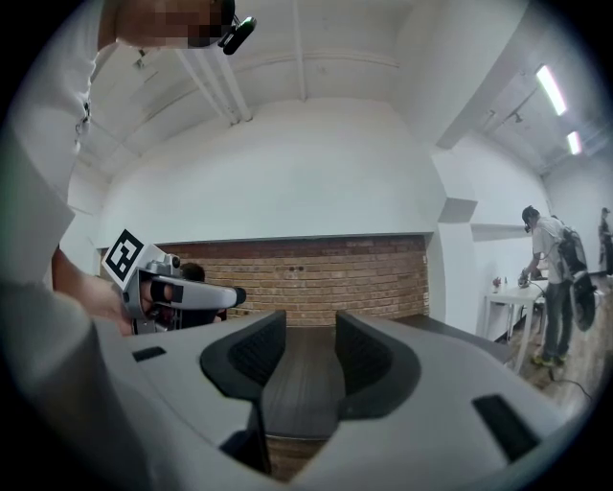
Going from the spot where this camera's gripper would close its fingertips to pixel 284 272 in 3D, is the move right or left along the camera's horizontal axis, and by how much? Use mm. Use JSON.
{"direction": "left", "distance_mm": 199}

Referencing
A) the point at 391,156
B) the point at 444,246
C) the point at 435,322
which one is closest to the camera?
the point at 435,322

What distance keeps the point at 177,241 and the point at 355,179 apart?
161.7cm

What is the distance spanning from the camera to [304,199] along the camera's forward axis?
1029mm

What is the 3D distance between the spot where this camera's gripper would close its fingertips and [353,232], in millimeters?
924

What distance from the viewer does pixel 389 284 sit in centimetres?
102.6

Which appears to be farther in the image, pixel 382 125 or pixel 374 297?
pixel 382 125

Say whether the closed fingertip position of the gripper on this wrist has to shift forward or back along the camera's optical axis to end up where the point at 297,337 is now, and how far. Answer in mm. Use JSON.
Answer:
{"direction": "forward", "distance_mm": 722}

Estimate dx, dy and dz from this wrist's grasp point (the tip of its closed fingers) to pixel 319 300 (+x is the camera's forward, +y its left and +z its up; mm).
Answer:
(924, -64, -383)

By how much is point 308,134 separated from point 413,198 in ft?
3.51

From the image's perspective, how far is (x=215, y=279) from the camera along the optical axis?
109.2 cm

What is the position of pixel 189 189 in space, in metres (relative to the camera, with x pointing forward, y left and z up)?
(1.115, 1.196, 0.513)

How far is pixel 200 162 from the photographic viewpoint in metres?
1.17

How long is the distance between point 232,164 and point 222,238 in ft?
2.27

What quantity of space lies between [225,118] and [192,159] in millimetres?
674

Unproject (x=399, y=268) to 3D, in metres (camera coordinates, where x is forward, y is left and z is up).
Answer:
(1.042, -0.703, -0.215)

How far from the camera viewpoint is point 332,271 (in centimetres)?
106.7

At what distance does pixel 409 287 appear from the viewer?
1.01 m

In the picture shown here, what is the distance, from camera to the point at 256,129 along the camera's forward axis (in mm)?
1208

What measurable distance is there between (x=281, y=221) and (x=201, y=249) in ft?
2.75

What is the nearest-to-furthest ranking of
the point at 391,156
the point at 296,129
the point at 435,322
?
the point at 435,322 → the point at 391,156 → the point at 296,129

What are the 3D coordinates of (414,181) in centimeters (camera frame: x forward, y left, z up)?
(102.5, -86.8, 51.1)

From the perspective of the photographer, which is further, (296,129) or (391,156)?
(296,129)

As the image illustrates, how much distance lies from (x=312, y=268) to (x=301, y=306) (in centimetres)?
29.6

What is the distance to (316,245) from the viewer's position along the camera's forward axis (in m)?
1.11

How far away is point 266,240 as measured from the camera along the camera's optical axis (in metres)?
1.03
